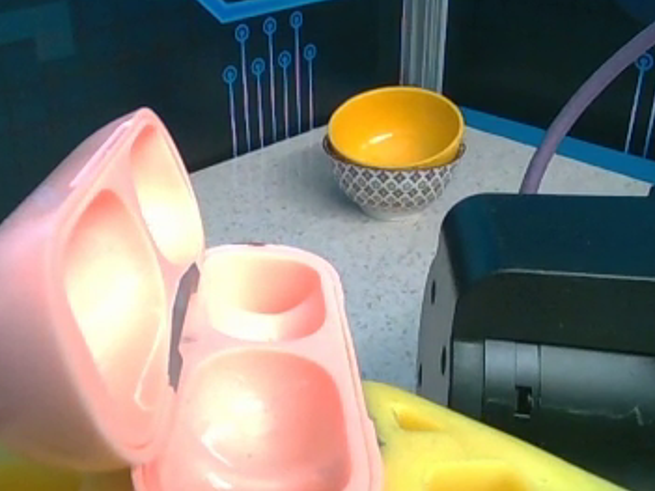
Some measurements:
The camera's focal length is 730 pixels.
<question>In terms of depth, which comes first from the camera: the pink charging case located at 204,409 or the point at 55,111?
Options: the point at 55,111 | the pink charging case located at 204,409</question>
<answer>the pink charging case located at 204,409</answer>
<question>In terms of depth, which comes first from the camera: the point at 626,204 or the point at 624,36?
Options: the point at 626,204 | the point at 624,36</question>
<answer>the point at 626,204</answer>
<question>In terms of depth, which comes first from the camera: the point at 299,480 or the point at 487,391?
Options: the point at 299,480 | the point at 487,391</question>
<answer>the point at 299,480</answer>
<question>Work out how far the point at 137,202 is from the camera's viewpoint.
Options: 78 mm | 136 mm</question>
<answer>78 mm</answer>
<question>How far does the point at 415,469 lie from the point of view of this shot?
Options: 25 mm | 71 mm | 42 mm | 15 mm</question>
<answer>71 mm</answer>
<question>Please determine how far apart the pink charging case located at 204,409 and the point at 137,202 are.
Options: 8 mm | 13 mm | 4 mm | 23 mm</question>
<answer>23 mm</answer>
